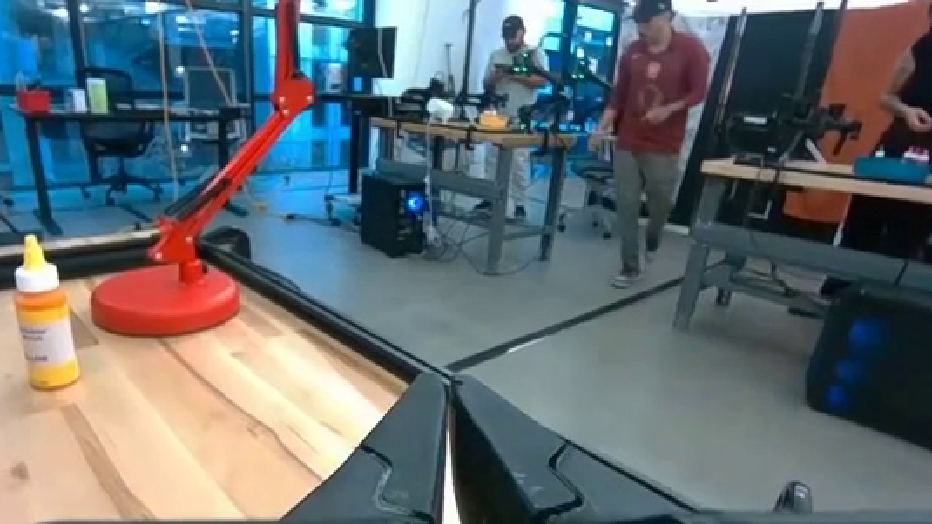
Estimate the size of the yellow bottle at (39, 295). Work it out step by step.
True span ≈ 12.0 cm
Edge pixels: (27, 236), (58, 387)
Span in the image = √((58 - 27)² + (387 - 236)²) = 154 px
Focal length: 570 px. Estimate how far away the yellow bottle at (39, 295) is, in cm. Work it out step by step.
Distance = focal length · true span / span in the image = 570 · 12.0 / 154 = 44.4 cm
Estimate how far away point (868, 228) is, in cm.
222.5
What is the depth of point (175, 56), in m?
3.582
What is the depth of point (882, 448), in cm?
178.1
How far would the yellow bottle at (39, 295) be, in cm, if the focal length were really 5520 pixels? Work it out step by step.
Distance = focal length · true span / span in the image = 5520 · 12.0 / 154 = 430.1 cm
